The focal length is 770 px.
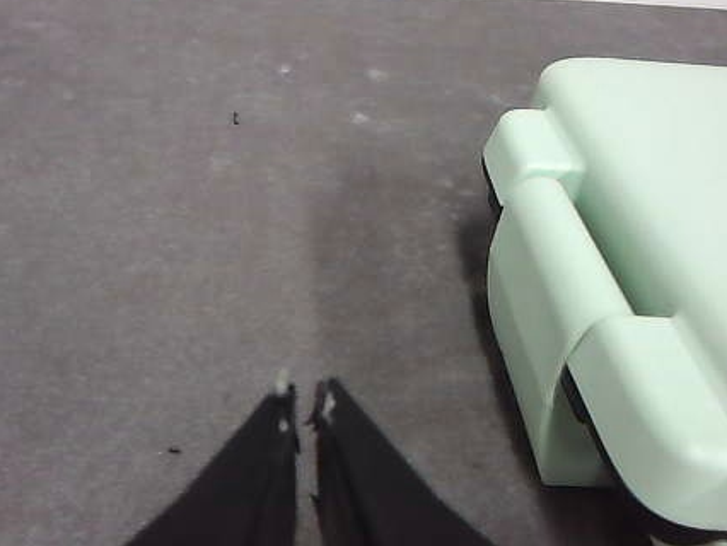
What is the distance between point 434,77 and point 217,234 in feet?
0.79

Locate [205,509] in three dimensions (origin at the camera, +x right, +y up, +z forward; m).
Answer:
(-0.017, -0.025, 0.084)

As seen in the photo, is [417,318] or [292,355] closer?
[292,355]

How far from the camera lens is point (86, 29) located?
0.53 meters

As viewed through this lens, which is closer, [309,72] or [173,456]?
[173,456]

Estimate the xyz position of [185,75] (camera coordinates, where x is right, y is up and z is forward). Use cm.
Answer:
(-11.5, 12.7, 48.6)

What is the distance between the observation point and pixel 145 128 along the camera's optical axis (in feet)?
1.39

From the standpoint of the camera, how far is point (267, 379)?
11.14 inches

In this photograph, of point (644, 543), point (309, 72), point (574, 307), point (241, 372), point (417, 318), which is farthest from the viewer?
point (309, 72)

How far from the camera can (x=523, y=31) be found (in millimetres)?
620

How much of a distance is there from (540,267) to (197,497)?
178mm

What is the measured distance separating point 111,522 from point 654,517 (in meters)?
0.15

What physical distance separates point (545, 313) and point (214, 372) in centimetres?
12.0

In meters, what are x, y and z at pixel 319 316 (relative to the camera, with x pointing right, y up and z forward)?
(-0.018, -0.018, 0.314)

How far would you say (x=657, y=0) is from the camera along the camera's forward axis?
2.338 ft

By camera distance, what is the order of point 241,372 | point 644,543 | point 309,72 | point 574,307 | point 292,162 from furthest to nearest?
point 309,72, point 292,162, point 241,372, point 644,543, point 574,307

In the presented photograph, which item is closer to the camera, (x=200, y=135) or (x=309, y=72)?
(x=200, y=135)

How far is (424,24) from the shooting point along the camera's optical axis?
0.61 m

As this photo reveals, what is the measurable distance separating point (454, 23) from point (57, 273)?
0.42 m

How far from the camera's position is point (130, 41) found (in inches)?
20.51

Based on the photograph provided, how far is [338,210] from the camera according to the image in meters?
0.38

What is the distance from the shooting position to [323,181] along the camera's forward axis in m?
0.40
